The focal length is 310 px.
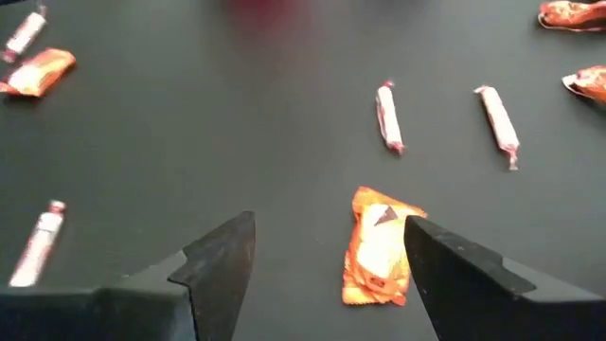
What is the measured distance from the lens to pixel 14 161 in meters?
0.30

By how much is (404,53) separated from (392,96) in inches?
2.60

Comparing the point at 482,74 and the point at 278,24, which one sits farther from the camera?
the point at 278,24

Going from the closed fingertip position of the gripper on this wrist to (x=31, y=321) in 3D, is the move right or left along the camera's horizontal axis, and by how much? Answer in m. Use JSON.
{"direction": "left", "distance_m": 0.042}

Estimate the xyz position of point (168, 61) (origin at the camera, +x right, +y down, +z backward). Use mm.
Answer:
(-162, -132, -362)

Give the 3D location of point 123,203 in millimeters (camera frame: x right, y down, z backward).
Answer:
(-158, 27, -266)

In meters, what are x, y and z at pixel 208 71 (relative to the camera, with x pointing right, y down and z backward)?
(-0.108, -0.114, -0.346)

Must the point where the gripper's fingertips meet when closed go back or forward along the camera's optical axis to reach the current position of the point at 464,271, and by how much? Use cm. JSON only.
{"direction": "back", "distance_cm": 3.8}

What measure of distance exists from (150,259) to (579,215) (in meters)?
0.32

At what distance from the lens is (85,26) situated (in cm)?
41.7

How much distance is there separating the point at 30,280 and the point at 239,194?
16.8cm

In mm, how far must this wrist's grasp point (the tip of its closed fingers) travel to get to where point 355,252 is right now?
104

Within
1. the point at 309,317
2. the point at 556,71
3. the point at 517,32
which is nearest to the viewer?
the point at 309,317

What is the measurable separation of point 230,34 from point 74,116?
198 mm

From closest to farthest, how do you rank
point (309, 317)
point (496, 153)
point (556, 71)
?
1. point (309, 317)
2. point (496, 153)
3. point (556, 71)

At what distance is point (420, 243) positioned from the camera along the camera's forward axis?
0.09 meters

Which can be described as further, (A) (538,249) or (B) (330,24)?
(B) (330,24)

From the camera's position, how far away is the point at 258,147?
0.28m

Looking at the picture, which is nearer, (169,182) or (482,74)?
(169,182)

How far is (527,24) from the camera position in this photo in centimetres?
33.7

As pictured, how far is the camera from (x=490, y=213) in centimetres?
23.0

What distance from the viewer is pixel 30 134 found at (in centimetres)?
32.1

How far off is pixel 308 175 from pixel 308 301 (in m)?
0.10

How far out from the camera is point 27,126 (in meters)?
0.33

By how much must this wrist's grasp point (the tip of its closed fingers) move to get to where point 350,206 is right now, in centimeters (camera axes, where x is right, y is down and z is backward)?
(2.6, 0.9, -13.5)

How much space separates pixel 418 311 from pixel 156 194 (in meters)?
0.23

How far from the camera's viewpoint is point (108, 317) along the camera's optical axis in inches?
1.50
